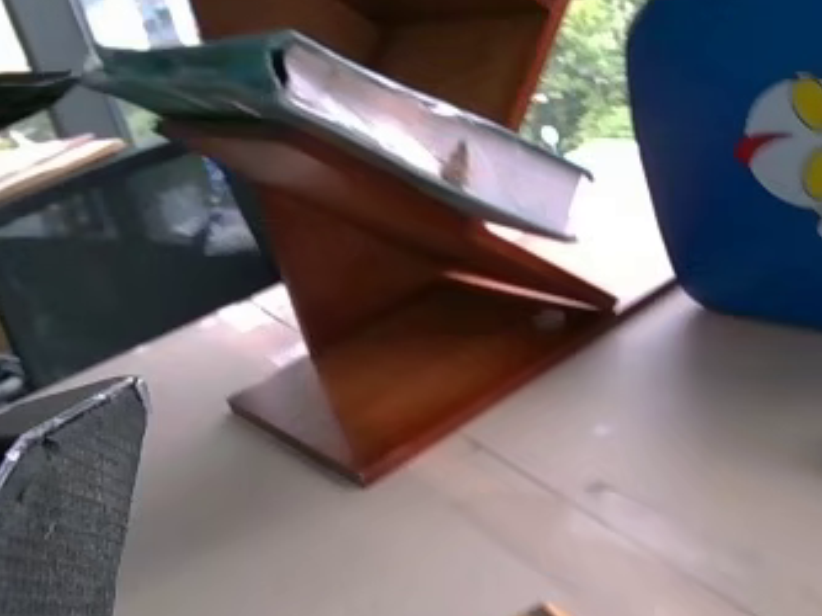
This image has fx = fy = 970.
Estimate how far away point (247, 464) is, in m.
0.490
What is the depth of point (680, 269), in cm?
50.0
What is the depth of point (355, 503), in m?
0.428
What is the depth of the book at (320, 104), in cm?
44.4
